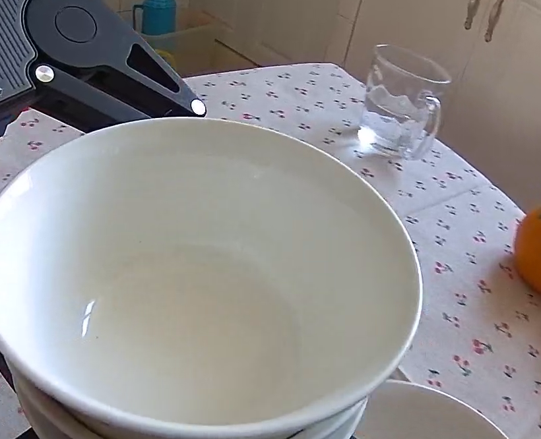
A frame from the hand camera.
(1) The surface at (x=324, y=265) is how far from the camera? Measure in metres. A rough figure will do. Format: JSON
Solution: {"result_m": 0.14}
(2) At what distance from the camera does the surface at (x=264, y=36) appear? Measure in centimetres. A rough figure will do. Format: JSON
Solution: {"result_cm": 170}
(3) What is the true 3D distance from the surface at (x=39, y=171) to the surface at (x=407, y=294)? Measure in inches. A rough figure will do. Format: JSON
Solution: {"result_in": 4}
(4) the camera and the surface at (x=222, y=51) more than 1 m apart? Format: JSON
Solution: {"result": true}
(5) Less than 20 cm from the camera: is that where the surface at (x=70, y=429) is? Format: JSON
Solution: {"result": true}
